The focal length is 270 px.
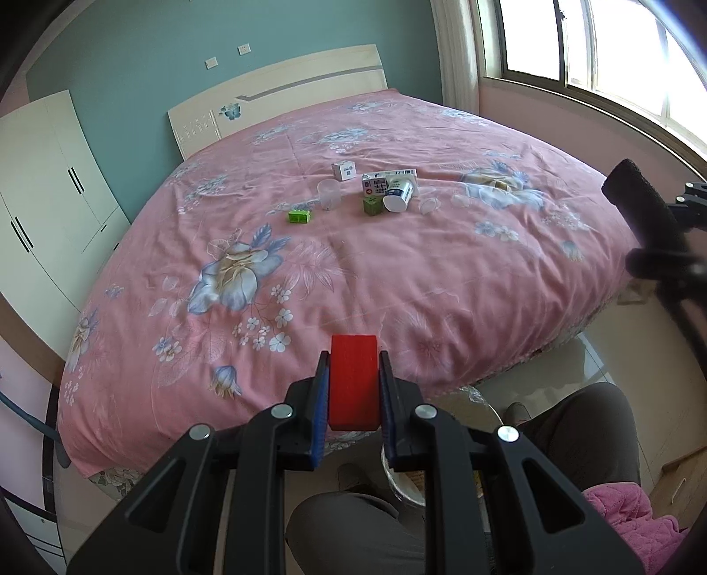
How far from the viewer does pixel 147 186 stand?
1.78 metres

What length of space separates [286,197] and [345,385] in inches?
25.47

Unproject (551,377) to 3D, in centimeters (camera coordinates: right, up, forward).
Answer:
(66.2, -28.3, 71.4)

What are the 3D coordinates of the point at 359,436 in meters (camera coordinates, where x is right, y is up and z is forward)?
(0.006, -0.264, 0.451)

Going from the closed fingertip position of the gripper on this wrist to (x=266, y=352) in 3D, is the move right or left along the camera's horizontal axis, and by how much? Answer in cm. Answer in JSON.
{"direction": "left", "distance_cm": 12.2}

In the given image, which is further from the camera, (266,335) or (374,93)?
(374,93)

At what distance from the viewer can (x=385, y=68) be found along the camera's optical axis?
5.478 ft

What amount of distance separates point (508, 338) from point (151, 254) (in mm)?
916

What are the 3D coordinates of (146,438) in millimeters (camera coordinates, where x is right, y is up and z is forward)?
(-344, -236, 293)

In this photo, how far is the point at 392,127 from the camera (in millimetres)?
965

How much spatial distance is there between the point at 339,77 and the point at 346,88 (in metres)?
0.11

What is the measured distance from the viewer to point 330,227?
523mm

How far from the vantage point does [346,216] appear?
0.54m

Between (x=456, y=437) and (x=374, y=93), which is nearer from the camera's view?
(x=456, y=437)

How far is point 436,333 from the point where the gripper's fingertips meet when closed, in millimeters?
239

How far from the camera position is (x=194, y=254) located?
1.847 ft

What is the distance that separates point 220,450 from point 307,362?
0.28 meters

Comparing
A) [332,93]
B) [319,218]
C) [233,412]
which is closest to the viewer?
[233,412]

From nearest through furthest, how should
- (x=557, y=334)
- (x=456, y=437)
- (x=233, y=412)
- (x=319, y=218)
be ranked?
(x=456, y=437) < (x=233, y=412) < (x=557, y=334) < (x=319, y=218)

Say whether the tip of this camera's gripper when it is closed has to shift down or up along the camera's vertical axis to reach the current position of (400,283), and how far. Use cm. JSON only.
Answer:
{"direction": "up", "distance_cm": 4.9}

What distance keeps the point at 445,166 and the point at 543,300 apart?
431 millimetres

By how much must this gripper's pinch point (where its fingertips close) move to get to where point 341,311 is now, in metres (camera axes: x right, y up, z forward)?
(-0.020, 0.011, 0.237)

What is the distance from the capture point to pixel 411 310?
353 mm

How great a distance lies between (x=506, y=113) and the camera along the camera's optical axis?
1.40 meters

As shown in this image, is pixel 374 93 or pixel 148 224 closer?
pixel 148 224

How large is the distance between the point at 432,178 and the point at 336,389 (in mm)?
620

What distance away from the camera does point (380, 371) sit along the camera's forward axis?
105 millimetres
